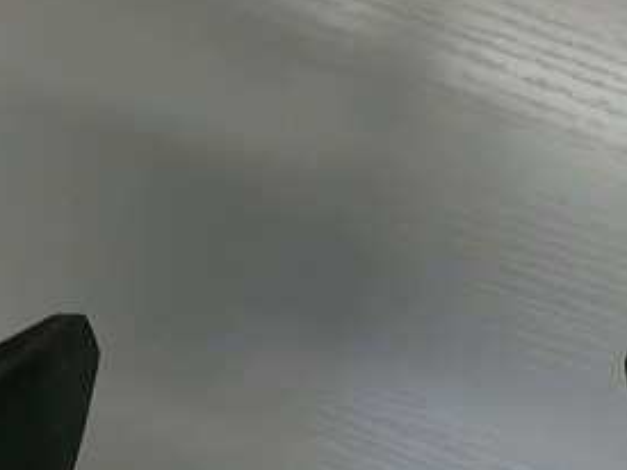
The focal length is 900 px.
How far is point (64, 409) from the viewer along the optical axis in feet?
0.46

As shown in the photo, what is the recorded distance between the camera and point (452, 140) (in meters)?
0.27

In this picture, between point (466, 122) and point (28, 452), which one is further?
point (466, 122)

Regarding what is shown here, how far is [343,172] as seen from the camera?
0.914ft

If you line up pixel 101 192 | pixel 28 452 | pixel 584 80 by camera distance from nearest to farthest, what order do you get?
pixel 28 452, pixel 584 80, pixel 101 192

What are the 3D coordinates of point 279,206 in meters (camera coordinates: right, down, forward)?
(-0.010, -0.009, 0.283)

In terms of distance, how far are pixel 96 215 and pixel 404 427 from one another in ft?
0.40

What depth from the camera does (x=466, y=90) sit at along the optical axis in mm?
270

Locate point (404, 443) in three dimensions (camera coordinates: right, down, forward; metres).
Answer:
(0.030, 0.069, 0.296)

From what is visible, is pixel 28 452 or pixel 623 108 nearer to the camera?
pixel 28 452

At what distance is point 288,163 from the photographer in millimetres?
280

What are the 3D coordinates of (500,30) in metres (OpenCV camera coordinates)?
(0.056, -0.061, 0.265)

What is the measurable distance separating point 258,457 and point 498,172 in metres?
0.12

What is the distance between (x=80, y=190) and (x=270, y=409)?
0.09 metres

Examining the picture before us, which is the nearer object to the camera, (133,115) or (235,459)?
(133,115)

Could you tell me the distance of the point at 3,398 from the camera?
0.12m

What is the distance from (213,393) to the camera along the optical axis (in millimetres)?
298

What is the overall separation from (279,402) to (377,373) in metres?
0.03

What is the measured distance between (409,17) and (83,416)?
165mm

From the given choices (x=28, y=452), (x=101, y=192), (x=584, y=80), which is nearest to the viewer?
(x=28, y=452)

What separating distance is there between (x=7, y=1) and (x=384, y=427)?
0.586ft

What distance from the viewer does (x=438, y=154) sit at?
0.901 feet

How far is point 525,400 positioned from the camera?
28.9 centimetres
